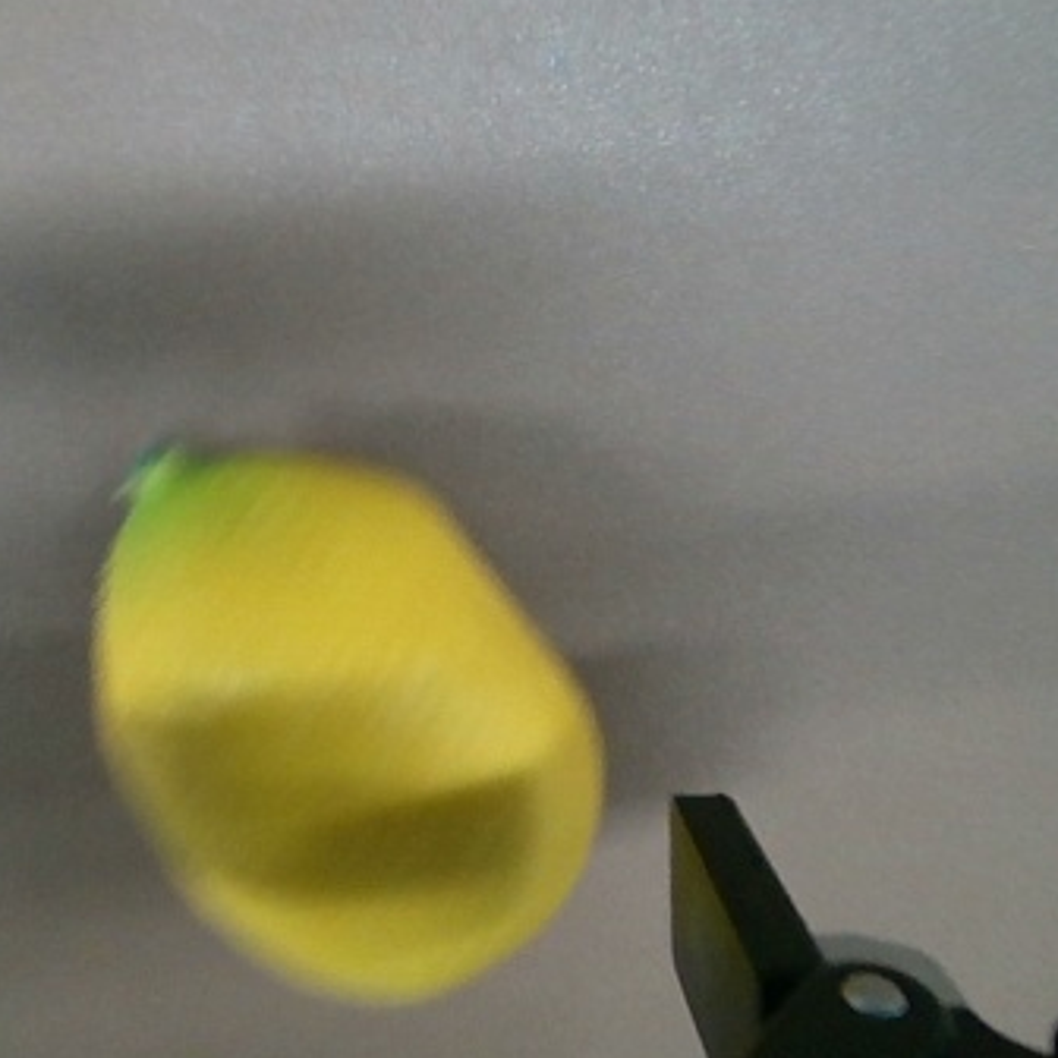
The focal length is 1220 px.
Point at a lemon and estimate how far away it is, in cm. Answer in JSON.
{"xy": [357, 757], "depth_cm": 15.3}
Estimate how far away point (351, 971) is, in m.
0.160
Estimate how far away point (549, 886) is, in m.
0.160
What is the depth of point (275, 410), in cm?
20.4
